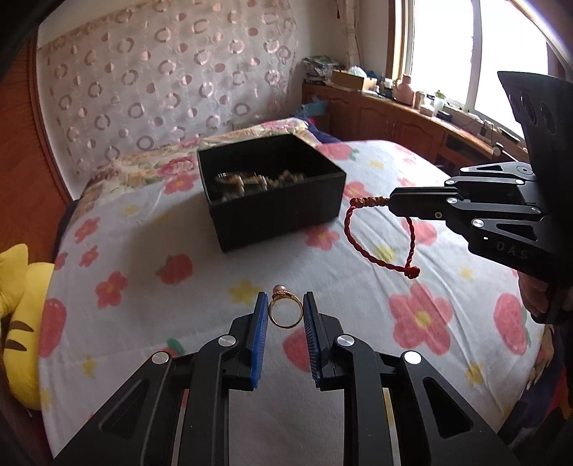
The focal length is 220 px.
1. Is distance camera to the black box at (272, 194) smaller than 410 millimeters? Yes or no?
Yes
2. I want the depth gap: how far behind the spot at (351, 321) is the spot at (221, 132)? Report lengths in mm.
Roughly 1662 millimeters farther from the camera.
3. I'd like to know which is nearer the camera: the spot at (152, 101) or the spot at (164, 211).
Should be the spot at (164, 211).
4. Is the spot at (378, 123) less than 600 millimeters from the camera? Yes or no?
No
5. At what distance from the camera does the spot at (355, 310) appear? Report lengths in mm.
Roughly 159 millimeters.
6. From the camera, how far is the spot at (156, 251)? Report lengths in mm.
That's 200 millimeters.
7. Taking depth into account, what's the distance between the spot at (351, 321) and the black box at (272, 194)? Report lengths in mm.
That's roughly 117 millimeters.
